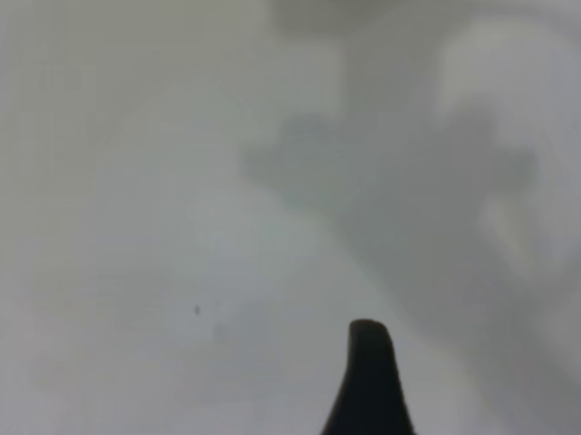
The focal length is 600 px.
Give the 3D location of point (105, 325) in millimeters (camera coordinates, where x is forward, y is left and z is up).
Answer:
(418, 129, -76)

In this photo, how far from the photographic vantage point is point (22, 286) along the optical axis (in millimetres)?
418

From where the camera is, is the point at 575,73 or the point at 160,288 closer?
the point at 575,73

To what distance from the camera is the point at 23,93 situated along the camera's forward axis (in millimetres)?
372

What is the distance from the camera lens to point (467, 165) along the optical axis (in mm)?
341

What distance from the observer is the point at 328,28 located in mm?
330

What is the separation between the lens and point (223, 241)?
38.2 cm

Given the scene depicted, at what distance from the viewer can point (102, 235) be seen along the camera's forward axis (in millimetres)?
395

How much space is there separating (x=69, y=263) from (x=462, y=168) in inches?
10.31

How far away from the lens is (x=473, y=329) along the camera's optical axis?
0.374m

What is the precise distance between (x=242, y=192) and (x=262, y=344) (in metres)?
0.108

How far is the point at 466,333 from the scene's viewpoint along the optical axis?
1.231ft

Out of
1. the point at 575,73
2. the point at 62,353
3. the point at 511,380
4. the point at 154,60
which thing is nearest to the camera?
the point at 575,73

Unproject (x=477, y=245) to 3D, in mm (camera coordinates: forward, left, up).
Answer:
(355, -111, -17)

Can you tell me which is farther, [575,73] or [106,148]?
[106,148]

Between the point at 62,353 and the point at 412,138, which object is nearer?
the point at 412,138

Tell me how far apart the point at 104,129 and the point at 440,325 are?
242mm

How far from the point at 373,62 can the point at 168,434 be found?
302mm

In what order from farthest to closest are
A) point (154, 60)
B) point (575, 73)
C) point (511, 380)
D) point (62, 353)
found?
point (62, 353) → point (511, 380) → point (154, 60) → point (575, 73)

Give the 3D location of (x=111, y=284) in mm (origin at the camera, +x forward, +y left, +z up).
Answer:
(406, 121, -46)

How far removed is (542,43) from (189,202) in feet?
0.721

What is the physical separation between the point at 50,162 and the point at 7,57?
0.066 metres

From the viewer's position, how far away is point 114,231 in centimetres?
39.2
